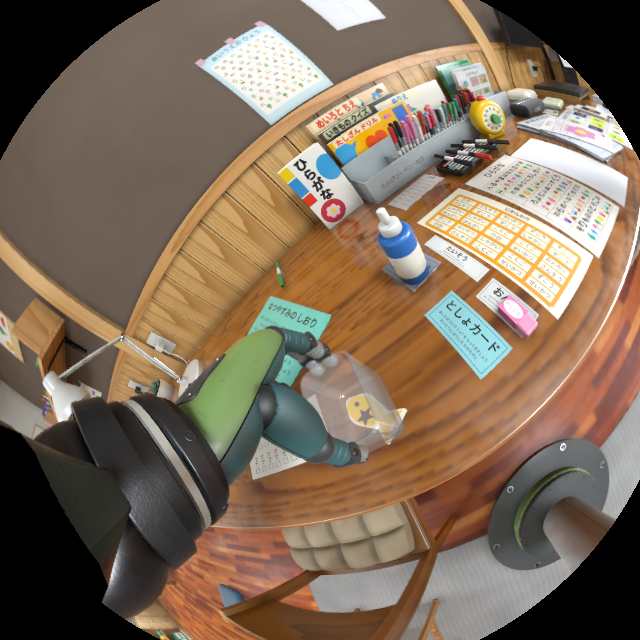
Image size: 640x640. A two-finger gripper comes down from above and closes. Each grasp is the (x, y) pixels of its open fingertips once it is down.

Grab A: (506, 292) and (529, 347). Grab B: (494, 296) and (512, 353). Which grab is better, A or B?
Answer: A

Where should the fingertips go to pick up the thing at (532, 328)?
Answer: [[504, 331], [528, 306]]

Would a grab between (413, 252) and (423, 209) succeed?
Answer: No

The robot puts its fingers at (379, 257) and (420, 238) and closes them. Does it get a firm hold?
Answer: No

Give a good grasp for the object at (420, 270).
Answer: [[375, 243], [412, 221]]

